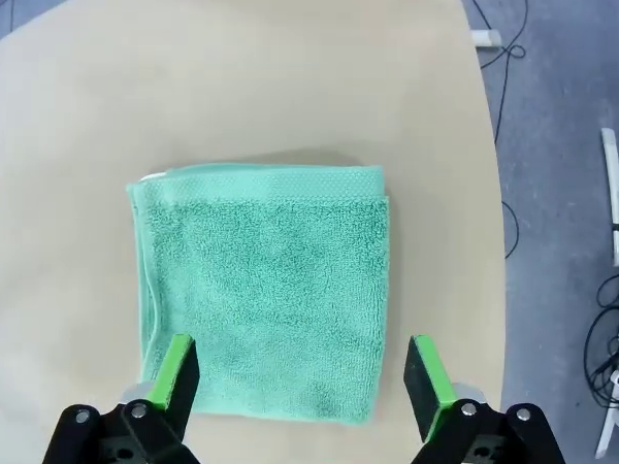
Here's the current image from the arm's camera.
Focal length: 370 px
Estimate the camera's range to the towel @ (263, 277). Round it. Reply in plain English.
The distance between the lens and the towel @ (263, 277) is 24 cm.
Estimate the camera's range to the spot at pixel (432, 159). Round it. Reply in plain English.
The distance between the lens and the spot at pixel (432, 159) is 25 cm.
Estimate the camera's range to the spot at pixel (108, 292). Round it. Reply in plain English.
The distance between the lens and the spot at pixel (108, 292) is 28 cm.
Estimate the camera's range to the spot at pixel (11, 99). Round it. Reply in plain English.
The distance between the lens and the spot at pixel (11, 99) is 28 cm.
Estimate the camera's range to the spot at pixel (58, 50). Round it. Reply in plain English.
The distance between the lens and the spot at pixel (58, 50) is 27 cm.
Estimate the camera's range to the spot at pixel (372, 293). Round it. Reply in plain English.
The distance between the lens and the spot at pixel (372, 293) is 22 cm.
